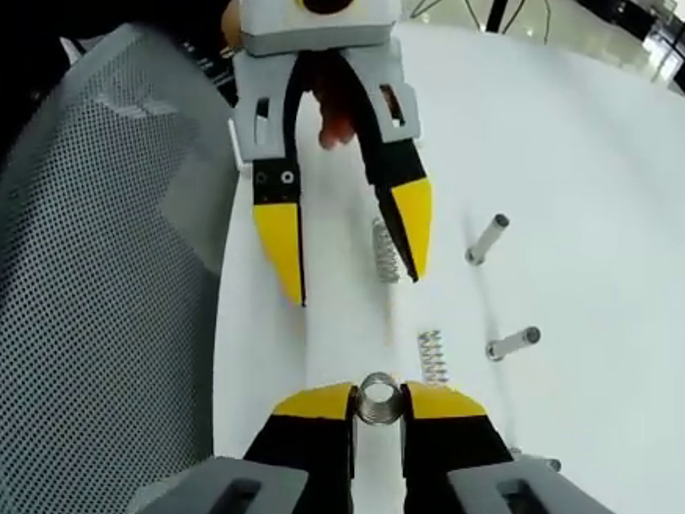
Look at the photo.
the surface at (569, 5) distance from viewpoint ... 245.9 centimetres
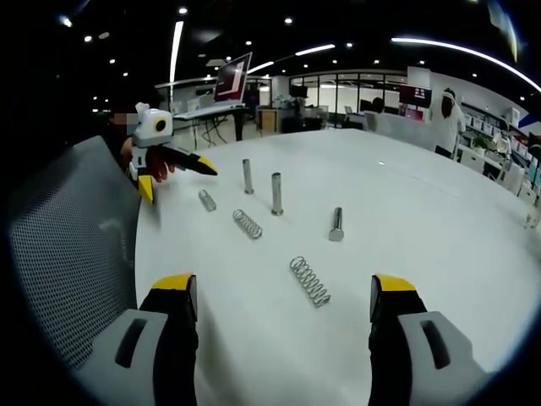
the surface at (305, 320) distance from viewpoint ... 11.8 centimetres
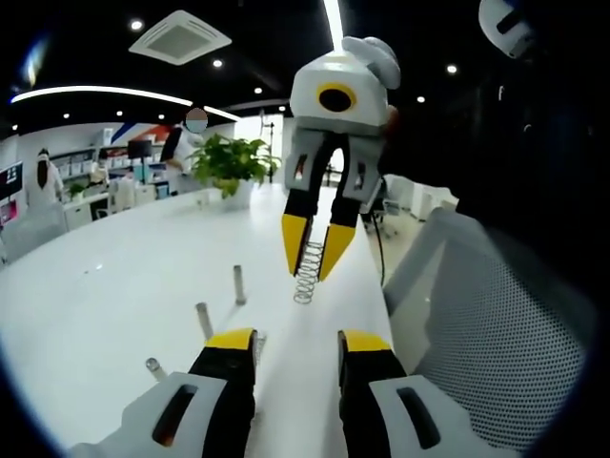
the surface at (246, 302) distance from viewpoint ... 27.1 centimetres
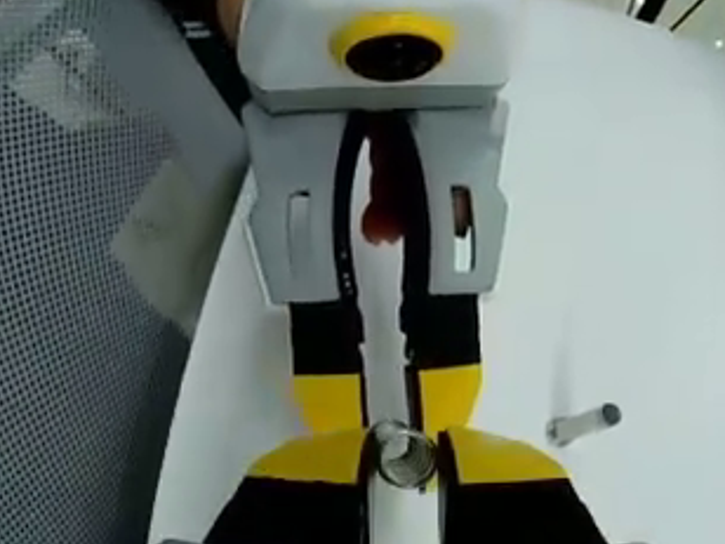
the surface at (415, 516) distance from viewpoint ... 22.9 centimetres
